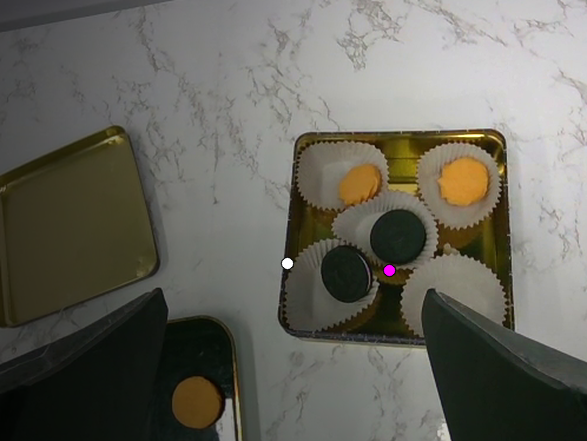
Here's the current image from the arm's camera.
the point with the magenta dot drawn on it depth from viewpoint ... 0.38 m
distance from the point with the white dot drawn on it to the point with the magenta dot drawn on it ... 0.08 m
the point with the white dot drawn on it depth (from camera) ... 0.37 m
